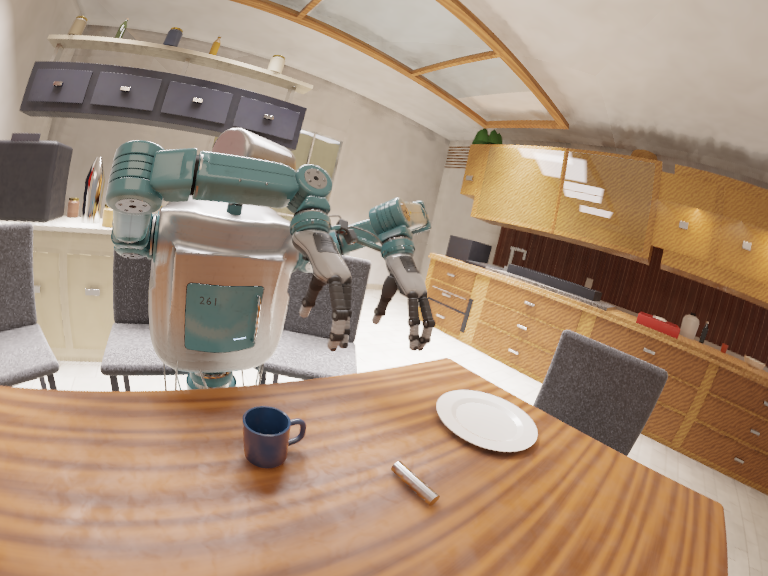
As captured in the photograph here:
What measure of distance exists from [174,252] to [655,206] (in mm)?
3704

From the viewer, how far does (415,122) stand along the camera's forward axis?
502.1 centimetres

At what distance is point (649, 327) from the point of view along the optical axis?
2068 mm

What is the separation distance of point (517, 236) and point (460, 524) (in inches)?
187.08

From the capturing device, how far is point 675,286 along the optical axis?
2.698 m

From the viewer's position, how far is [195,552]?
24.0cm

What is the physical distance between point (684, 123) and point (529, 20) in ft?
6.648

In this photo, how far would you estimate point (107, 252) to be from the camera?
1346 mm

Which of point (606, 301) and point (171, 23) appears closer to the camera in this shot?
point (171, 23)

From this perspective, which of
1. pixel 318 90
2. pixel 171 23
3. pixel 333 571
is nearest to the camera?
pixel 333 571

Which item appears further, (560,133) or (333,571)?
(560,133)

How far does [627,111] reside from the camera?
229.3 cm

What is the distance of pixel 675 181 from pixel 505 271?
2300mm

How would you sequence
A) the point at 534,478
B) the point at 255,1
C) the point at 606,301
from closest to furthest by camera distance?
1. the point at 534,478
2. the point at 255,1
3. the point at 606,301

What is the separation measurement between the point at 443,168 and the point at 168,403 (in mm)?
6067

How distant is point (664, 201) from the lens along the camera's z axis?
7.126 ft

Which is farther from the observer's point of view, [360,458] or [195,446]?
[360,458]

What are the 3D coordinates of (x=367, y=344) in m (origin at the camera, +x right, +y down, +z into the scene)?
(-0.162, 0.553, 3.036)

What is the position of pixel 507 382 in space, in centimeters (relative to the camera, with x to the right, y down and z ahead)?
(119.7, 91.6, 278.7)

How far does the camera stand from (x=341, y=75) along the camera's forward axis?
361.3 cm

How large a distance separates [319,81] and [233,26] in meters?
1.618

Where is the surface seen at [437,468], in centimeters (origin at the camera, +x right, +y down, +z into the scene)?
(10.3, 34.7, 52.9)

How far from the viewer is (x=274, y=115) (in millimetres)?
2218
